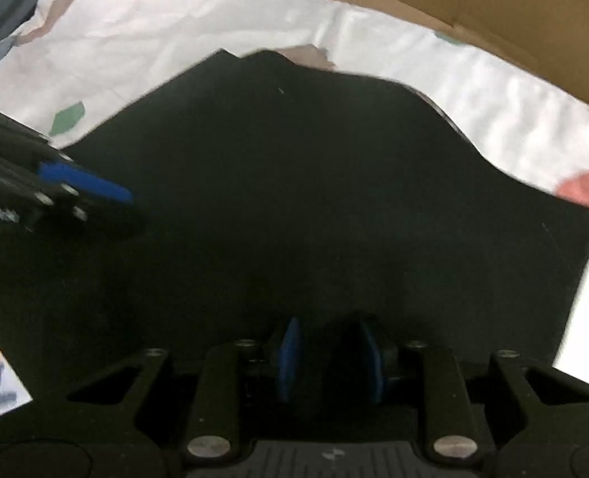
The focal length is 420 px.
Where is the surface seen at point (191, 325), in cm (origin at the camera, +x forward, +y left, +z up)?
(19.7, 5.1, -4.2)

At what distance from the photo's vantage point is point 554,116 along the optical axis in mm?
271

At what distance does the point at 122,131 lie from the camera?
11.25 inches

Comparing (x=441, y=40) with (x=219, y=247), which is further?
(x=441, y=40)

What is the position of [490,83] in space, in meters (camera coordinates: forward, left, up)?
(0.305, -0.162, 0.131)

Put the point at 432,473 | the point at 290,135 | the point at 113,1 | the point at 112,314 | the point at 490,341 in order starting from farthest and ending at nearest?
the point at 113,1 → the point at 290,135 → the point at 112,314 → the point at 490,341 → the point at 432,473

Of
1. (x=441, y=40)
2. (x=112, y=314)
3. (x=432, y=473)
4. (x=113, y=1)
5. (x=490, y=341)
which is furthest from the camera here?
(x=113, y=1)

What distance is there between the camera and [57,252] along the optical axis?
0.771 ft

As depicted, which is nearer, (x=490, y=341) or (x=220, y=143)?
(x=490, y=341)

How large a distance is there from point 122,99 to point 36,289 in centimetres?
20.9

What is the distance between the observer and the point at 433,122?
0.233 m

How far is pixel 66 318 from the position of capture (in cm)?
21.1

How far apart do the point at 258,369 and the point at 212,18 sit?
0.440 metres

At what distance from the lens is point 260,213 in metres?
0.225

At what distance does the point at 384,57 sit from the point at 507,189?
189 millimetres

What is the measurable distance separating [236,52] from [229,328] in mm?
287

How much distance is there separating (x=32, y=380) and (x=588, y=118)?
0.427 m

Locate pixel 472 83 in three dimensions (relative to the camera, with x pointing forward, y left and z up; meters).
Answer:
(0.307, -0.145, 0.129)

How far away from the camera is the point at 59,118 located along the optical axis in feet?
1.190

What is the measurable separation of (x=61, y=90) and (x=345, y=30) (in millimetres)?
319

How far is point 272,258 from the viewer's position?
0.690ft

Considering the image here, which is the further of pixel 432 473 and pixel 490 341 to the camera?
pixel 490 341

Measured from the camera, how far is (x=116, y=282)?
8.58 inches
